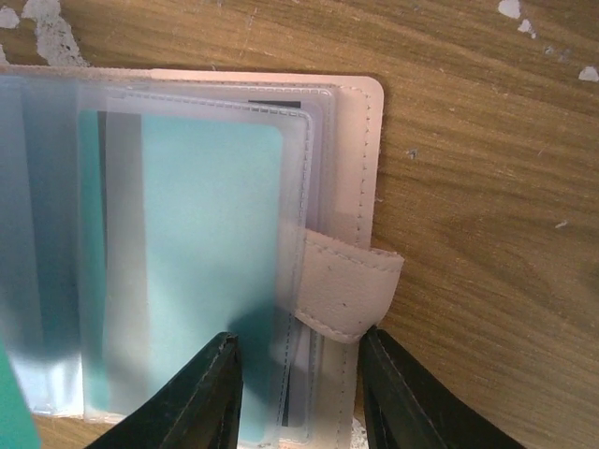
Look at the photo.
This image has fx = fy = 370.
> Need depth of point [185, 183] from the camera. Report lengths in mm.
roughly 90 mm
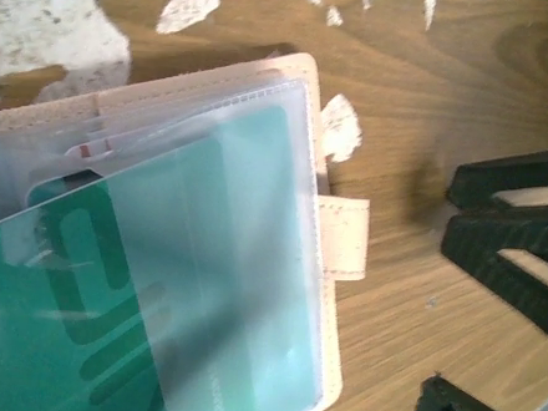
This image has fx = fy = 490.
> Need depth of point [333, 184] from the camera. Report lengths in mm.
roughly 141 mm
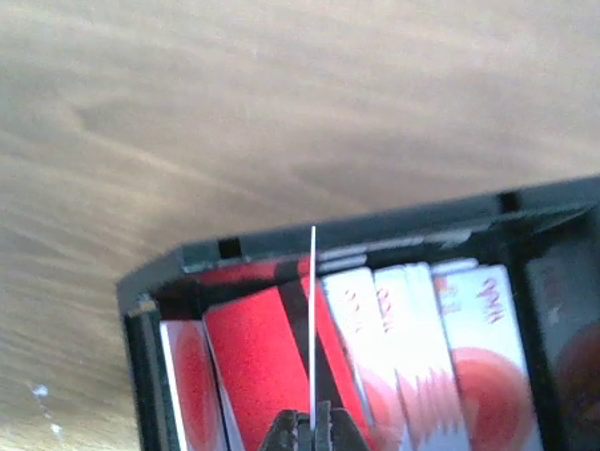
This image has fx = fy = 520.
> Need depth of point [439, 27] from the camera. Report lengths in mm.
roughly 260 mm
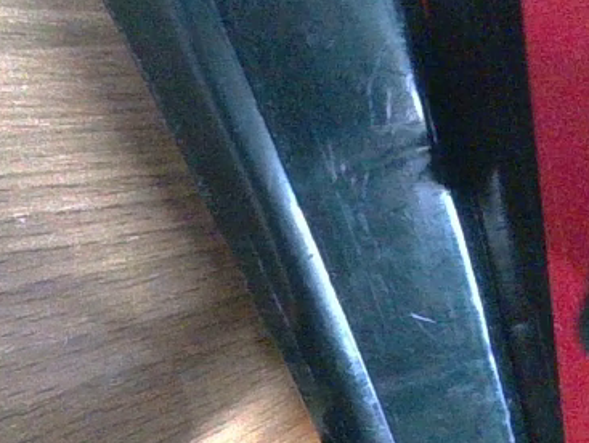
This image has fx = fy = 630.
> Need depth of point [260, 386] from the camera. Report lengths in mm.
roughly 113 mm
